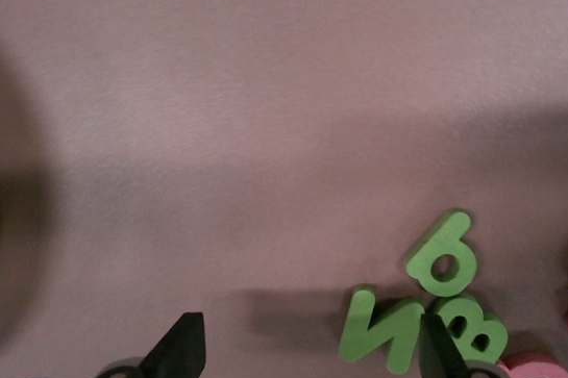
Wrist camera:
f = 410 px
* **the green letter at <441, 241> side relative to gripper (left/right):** right
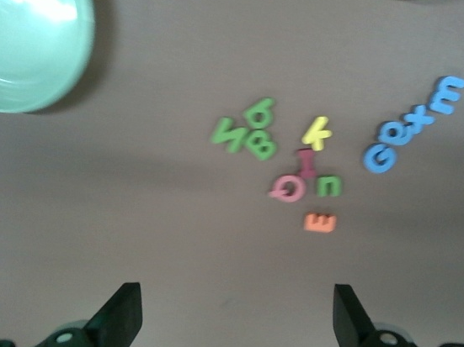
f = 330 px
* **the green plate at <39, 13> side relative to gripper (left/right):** left
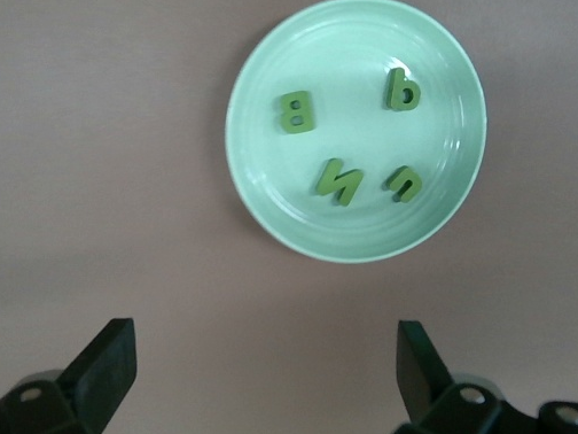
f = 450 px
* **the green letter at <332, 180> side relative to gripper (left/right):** right
